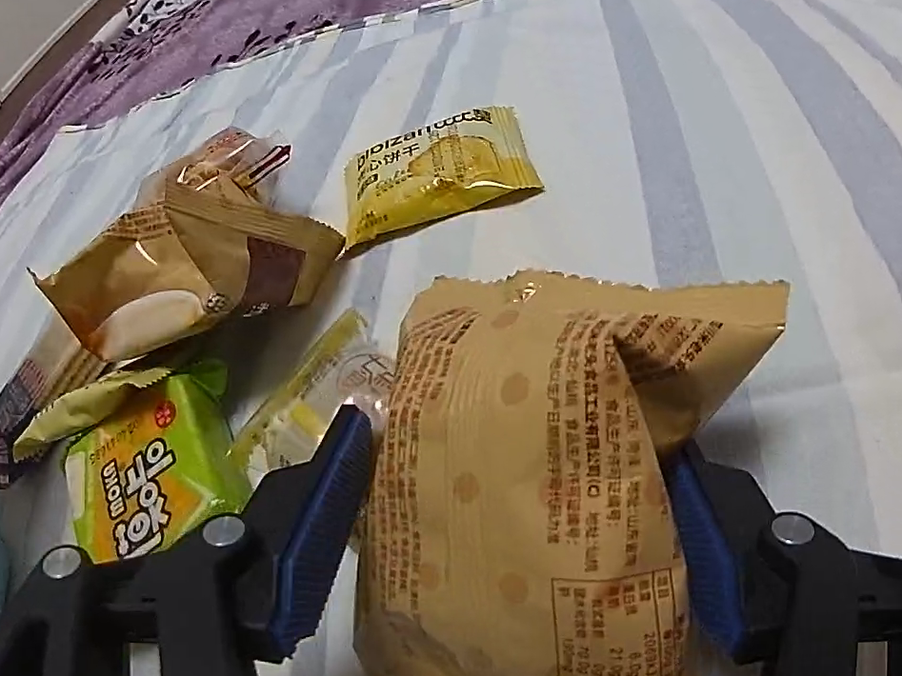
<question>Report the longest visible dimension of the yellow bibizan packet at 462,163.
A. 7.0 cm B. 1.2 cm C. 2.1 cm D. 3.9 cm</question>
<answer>A</answer>
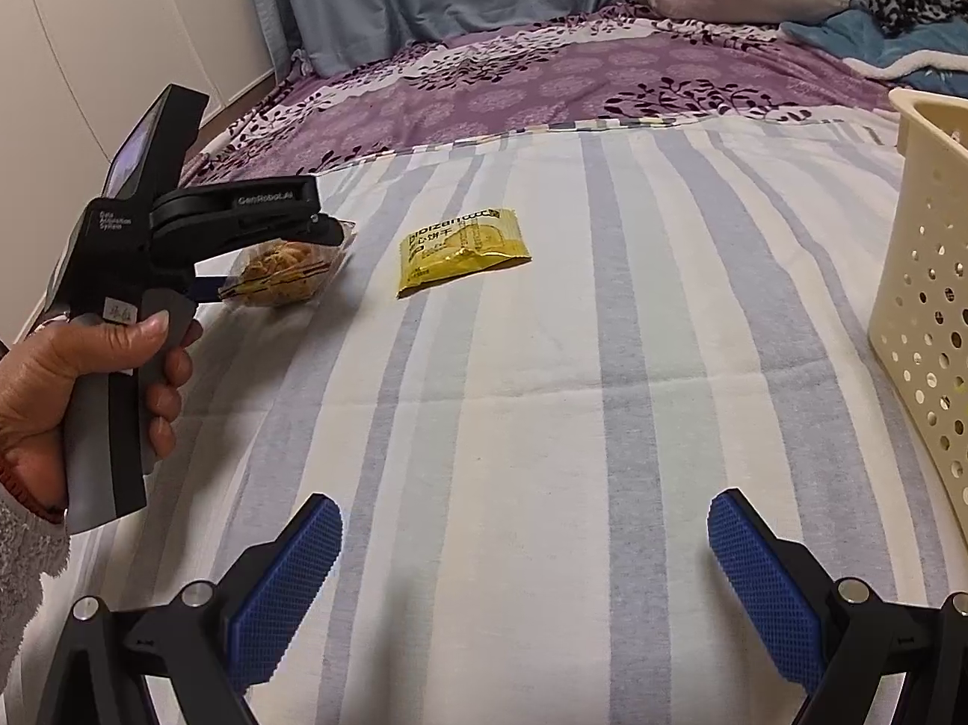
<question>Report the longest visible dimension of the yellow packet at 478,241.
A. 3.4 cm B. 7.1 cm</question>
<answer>B</answer>
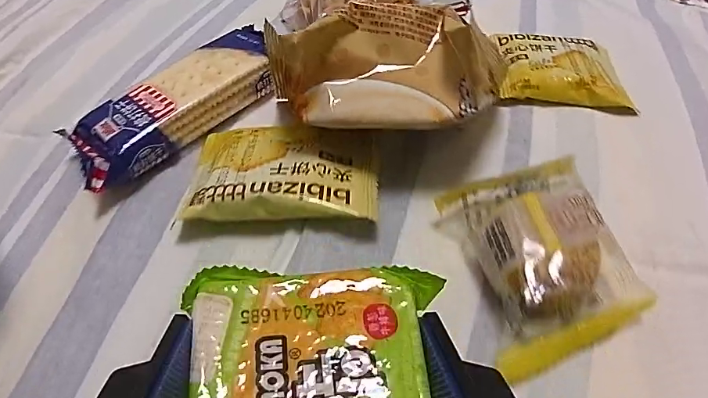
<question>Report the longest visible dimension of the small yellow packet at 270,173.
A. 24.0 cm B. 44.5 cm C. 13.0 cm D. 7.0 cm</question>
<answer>D</answer>
